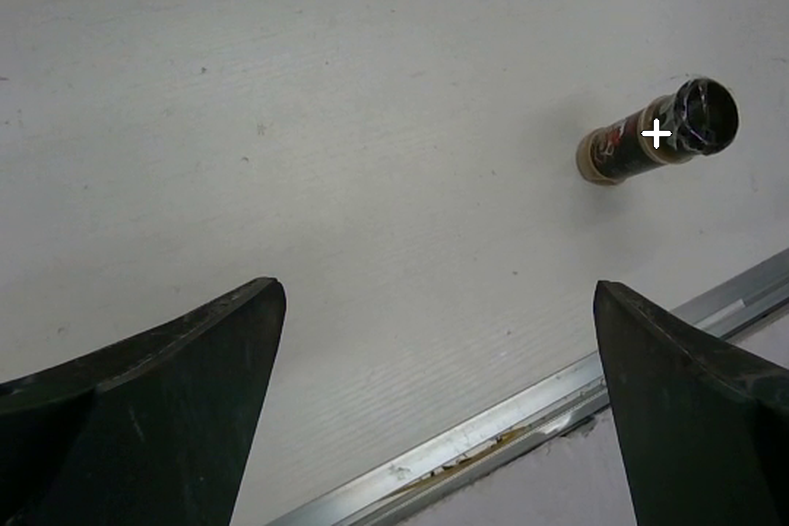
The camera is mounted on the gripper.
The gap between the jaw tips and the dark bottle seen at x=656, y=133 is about 21.5 cm.
